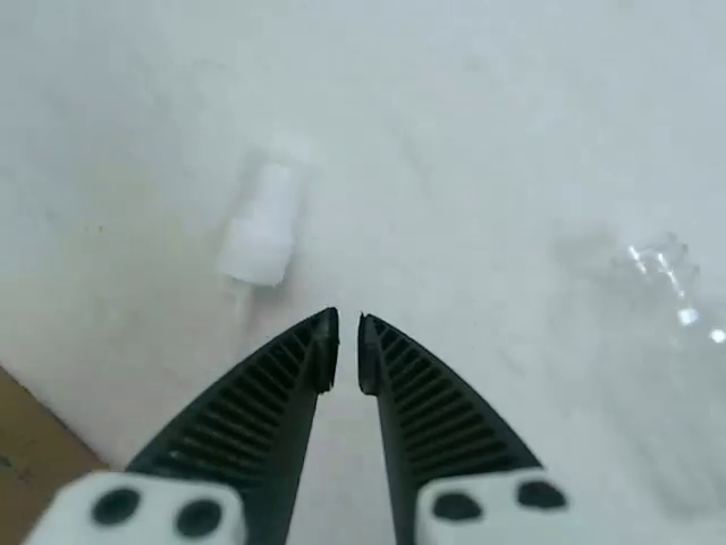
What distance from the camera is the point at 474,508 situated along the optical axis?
2.94 inches

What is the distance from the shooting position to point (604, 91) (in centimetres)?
16.5

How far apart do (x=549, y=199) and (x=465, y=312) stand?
0.048 metres

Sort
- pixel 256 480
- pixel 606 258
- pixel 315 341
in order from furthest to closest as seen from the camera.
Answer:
pixel 606 258 → pixel 315 341 → pixel 256 480

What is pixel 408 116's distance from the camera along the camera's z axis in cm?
17.2

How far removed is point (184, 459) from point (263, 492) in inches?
0.57

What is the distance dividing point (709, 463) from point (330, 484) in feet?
0.464

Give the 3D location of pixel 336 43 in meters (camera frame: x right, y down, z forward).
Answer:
(-0.012, -0.075, 0.169)

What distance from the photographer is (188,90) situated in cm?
17.8

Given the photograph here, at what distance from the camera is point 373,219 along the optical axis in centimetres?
17.7

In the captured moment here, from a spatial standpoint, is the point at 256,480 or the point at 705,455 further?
the point at 705,455

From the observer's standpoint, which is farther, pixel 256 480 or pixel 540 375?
pixel 540 375

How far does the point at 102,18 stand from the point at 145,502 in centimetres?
17.2

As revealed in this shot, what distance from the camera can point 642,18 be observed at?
0.160 metres

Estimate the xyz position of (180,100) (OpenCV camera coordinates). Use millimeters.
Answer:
(-67, -60, 179)

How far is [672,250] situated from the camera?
6.78 inches

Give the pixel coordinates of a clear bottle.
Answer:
[669, 278]

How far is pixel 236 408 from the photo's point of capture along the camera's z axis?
9.8 cm
